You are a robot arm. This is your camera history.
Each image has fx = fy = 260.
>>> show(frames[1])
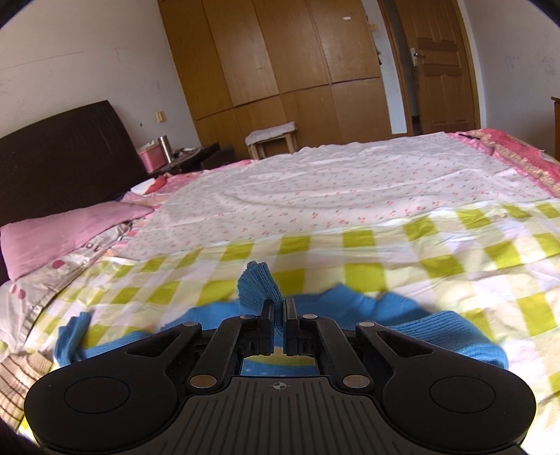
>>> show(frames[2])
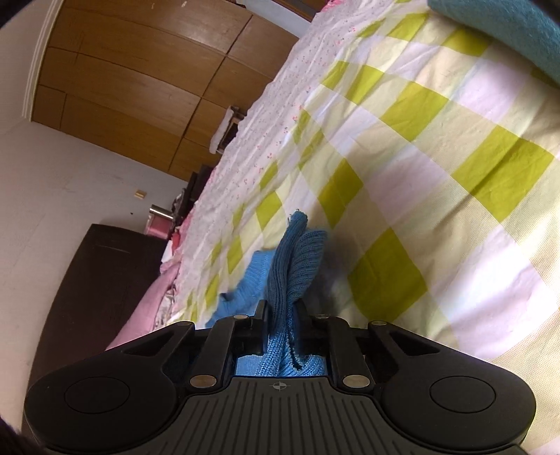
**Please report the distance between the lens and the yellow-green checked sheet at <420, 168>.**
roughly 6.6 inches

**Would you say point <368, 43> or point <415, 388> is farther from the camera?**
point <368, 43>

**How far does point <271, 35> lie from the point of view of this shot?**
roughly 61.3 inches

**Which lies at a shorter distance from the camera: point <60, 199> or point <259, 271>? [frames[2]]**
point <259, 271>

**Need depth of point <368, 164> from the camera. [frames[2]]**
roughly 8.5 inches

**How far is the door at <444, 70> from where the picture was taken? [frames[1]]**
roughly 67.9 inches

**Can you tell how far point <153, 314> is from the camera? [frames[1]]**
roughly 14.6 inches

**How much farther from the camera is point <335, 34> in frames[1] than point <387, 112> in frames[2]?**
50.2 inches

